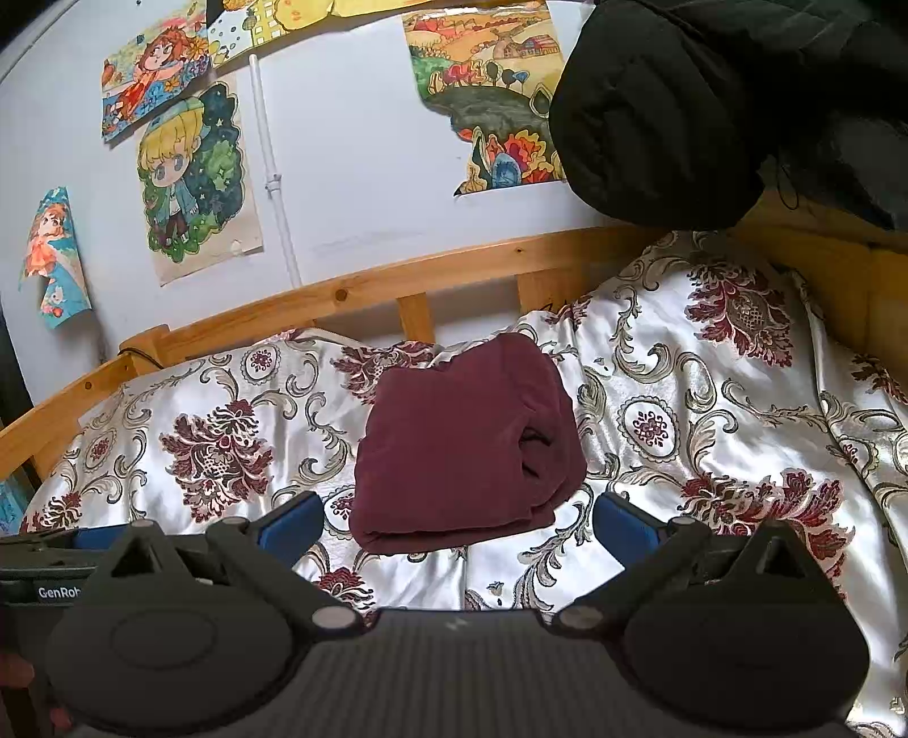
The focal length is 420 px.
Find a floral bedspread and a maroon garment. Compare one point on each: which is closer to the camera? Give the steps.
Floral bedspread: at (720, 406), depth ~ 36.0 cm
Maroon garment: at (471, 452), depth ~ 41.2 cm
Comparison: 36.0 < 41.2
Closer to the camera: floral bedspread
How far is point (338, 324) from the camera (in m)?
0.677
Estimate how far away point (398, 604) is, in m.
0.311
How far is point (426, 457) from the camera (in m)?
0.425
